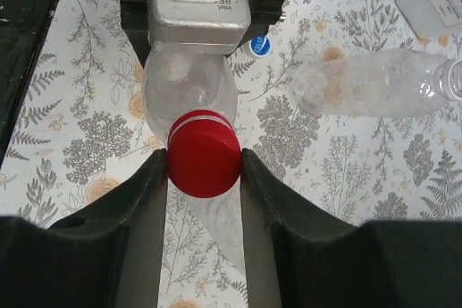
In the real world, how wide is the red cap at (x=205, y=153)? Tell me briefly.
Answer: About 29 mm, judging by the image.
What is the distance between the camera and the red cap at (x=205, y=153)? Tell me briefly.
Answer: 140 mm.
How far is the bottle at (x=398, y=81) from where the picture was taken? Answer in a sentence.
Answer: The bottle at (x=398, y=81) sits about 294 mm away.
